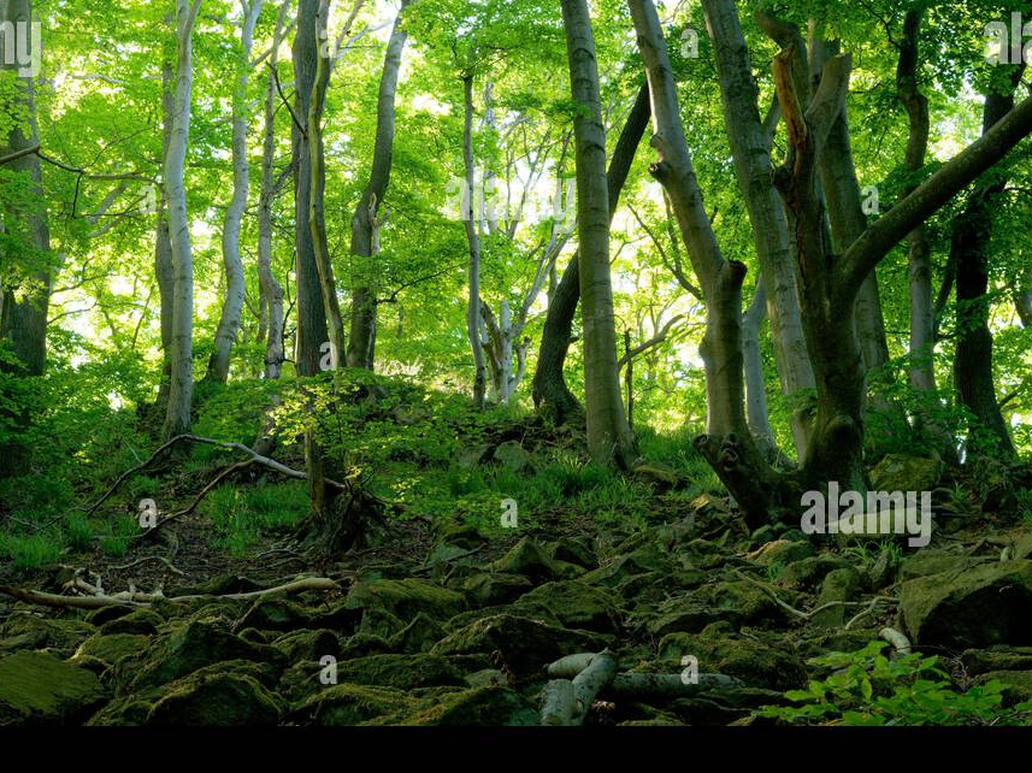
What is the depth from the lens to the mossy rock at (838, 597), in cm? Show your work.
Edge pixels: (850, 567), (822, 626)
True size across the view ≈ 35.4 cm
Size in the image = √((850 - 822)² + (626 - 567)²) = 65 px
Focal length ≈ 1110 px
Depth = focal length × true size / size in the image = 1110 × 35.4 / 65 = 604.5 cm
